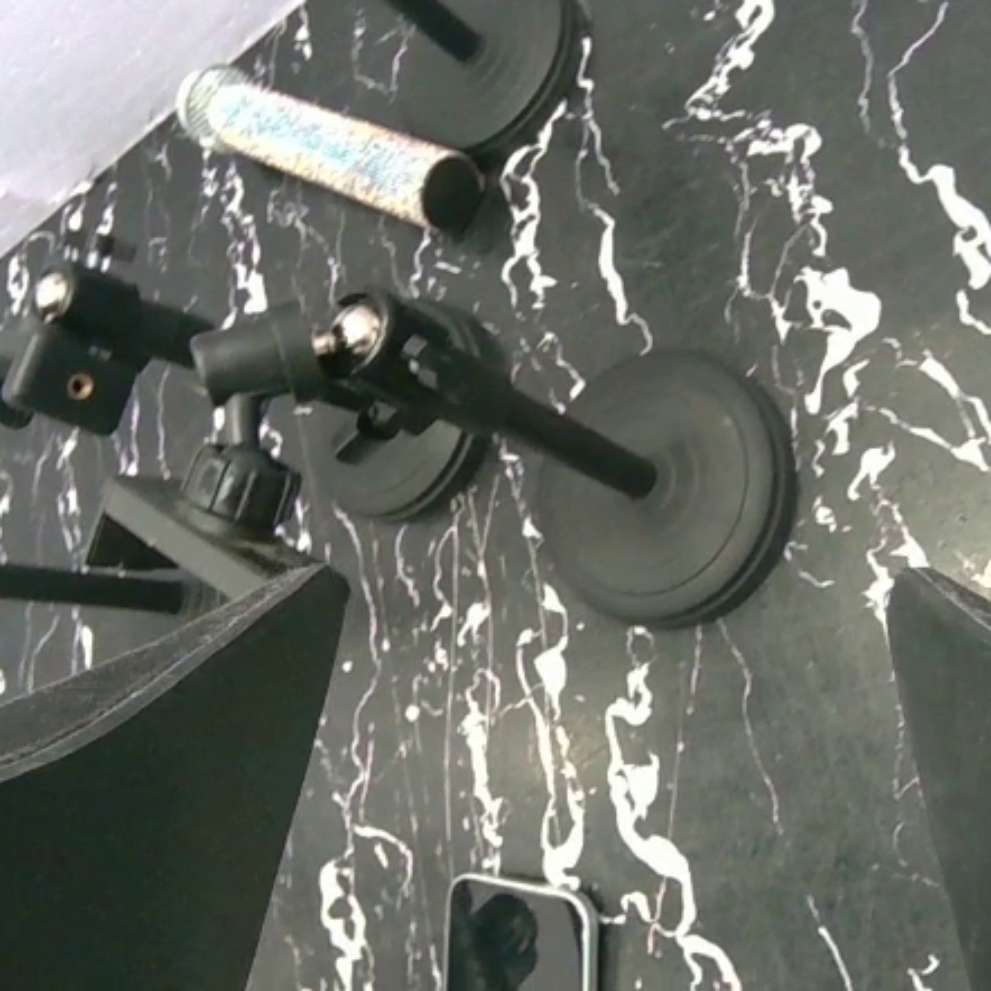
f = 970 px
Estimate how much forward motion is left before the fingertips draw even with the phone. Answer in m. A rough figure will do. About 0.03 m along the axis.
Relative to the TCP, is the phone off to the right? nope
